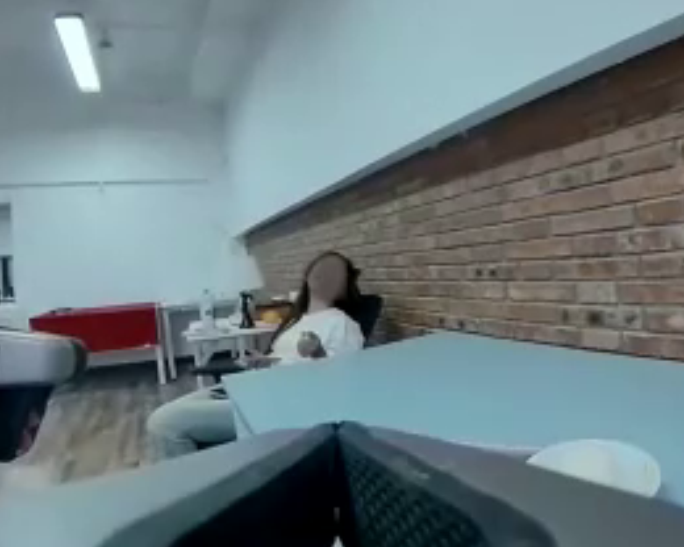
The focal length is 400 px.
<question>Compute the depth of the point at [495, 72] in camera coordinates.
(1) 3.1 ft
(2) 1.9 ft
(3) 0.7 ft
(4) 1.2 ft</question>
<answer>(1)</answer>
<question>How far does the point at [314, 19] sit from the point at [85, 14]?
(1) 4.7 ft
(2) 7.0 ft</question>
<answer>(2)</answer>
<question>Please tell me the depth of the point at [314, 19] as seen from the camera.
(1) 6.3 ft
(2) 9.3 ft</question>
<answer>(1)</answer>
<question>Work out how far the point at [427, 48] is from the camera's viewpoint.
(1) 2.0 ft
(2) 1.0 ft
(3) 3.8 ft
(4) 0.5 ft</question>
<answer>(3)</answer>
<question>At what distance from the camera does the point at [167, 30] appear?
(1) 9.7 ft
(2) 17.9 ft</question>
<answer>(1)</answer>
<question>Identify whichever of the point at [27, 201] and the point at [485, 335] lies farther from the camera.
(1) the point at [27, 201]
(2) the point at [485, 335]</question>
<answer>(1)</answer>
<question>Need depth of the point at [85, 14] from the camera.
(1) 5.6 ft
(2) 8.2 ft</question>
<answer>(2)</answer>
